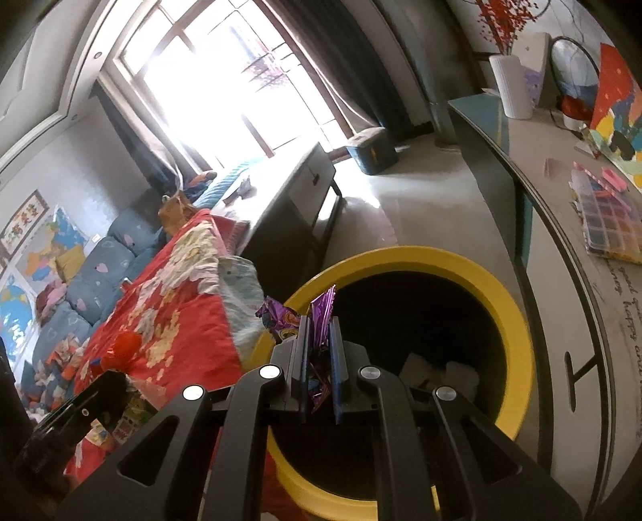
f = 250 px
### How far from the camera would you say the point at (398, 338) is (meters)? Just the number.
0.331

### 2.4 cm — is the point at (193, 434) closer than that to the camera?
no

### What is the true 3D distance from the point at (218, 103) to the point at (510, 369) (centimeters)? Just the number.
270.9

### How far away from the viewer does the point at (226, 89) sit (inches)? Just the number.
70.8

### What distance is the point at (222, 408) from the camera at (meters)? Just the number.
0.064

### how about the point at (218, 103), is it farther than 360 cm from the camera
no

